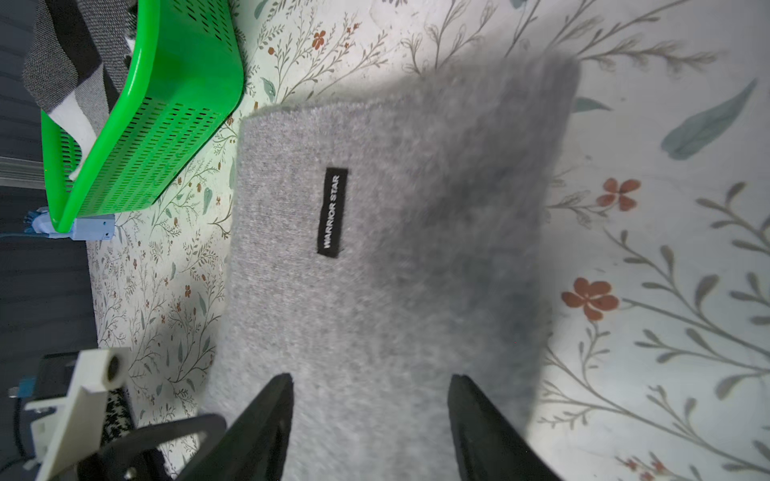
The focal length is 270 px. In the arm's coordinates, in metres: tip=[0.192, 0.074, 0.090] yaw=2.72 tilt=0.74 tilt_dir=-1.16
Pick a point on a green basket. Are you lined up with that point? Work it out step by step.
Green basket: pixel (180, 95)
Where the gripper would land if lowered vertically: (453, 327)
Offset right in the image ≈ -0.222 m
Offset up in the image ≈ 0.165 m
Image right, in the arm's axes = (cos(yaw), sin(yaw)) = (cos(2.72), sin(2.72)) = (-0.912, 0.409)
Image up, in the arm's axes = (-sin(yaw), cos(yaw)) = (-0.409, -0.912)
Move = offset right × image right + offset up × image up = -0.222 × (-0.912, 0.409) + 0.165 × (-0.409, -0.912) = (0.135, -0.241) m
Goal = tip + move = (0.192, 0.074) + (0.135, -0.241) = (0.327, -0.167) m
Length of the move = √(0.135² + (-0.241)²) = 0.276 m
Lined up (within 0.02 m)? 0.276 ≥ 0.02, so no
